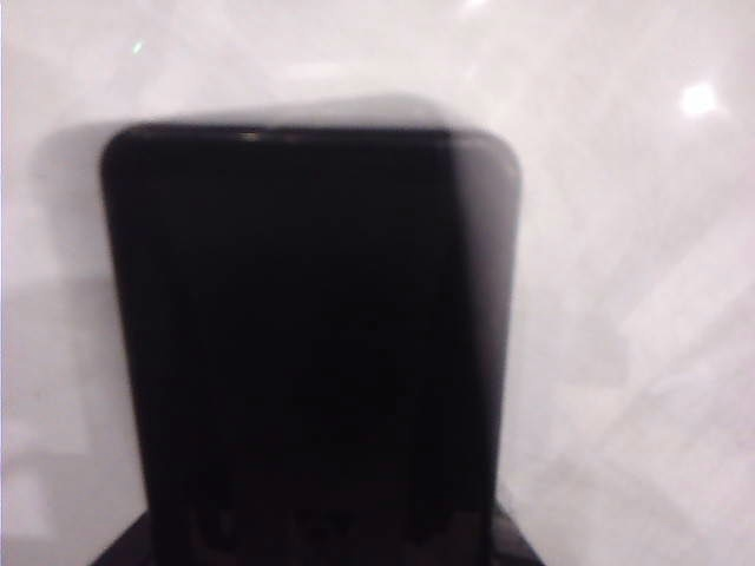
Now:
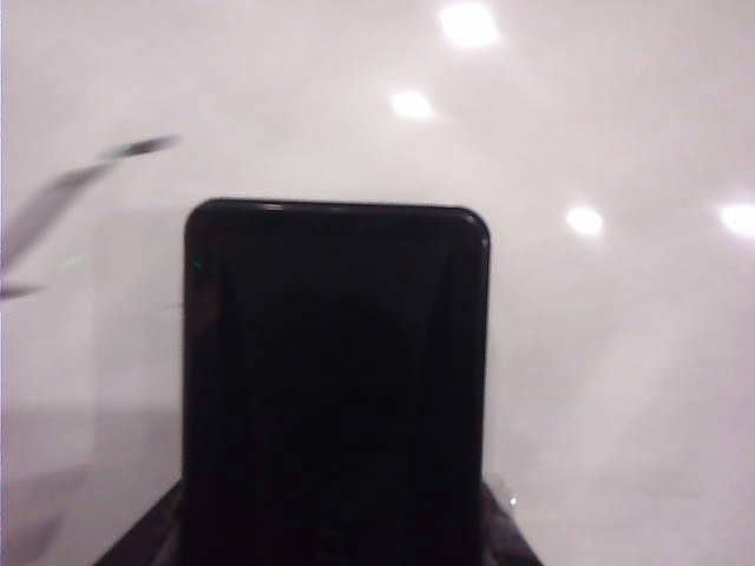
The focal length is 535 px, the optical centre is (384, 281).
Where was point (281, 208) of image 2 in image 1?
moved
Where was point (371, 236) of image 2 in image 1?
moved
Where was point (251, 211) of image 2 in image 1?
moved
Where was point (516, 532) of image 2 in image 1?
on the gripper
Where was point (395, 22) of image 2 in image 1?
out of view
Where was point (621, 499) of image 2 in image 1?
out of view
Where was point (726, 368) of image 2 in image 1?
out of view
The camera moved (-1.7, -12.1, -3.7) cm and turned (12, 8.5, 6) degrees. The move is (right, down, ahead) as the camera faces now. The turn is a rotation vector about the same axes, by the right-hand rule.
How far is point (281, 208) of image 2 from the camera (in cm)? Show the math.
In image 1: it moved, so can't triangulate
Depth ~ 9.4 cm
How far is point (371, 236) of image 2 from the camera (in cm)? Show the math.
In image 1: it moved, so can't triangulate
Depth ~ 9.4 cm
